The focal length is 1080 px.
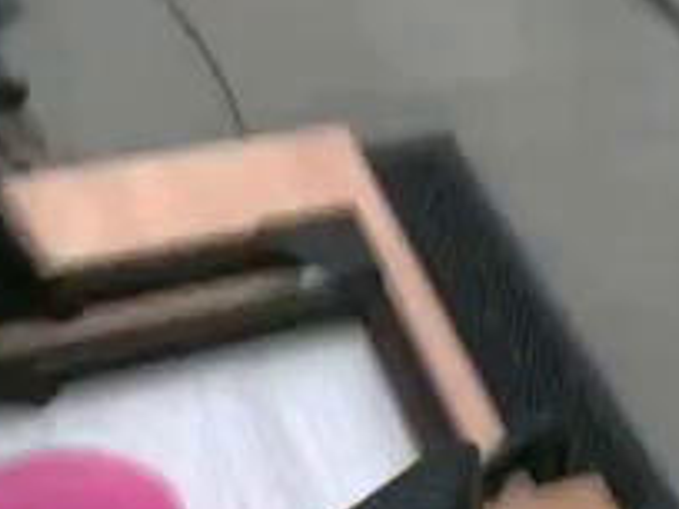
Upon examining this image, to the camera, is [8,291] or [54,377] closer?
[8,291]

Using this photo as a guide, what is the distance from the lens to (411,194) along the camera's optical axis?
3.514 ft

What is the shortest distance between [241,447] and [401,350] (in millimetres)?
100

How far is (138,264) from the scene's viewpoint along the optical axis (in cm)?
65.8

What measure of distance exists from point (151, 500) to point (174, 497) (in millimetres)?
11

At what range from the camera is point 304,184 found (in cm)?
71.3

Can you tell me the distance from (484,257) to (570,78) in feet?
4.323

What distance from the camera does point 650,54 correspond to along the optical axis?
230.8 centimetres

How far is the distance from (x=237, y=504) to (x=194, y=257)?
0.157m

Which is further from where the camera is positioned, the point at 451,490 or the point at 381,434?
the point at 381,434

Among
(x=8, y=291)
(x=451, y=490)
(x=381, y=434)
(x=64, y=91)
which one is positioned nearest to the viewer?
(x=451, y=490)

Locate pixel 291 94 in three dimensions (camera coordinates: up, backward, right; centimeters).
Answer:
(30.8, -216.0, -7.9)

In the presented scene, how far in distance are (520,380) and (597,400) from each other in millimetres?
70

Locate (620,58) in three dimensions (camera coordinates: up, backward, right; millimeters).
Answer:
(433, -2295, 618)

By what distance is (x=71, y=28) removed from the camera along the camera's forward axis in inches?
90.46

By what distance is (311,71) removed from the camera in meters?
2.217

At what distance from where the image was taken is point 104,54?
2.237m

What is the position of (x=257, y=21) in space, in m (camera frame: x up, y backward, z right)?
(0.485, -2.349, -0.153)

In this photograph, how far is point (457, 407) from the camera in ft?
1.885

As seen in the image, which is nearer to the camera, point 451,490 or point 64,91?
point 451,490

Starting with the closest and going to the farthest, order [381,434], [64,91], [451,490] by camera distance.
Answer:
1. [451,490]
2. [381,434]
3. [64,91]

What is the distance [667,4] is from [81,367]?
2.162 meters

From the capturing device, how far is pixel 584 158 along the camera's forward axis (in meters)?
2.035
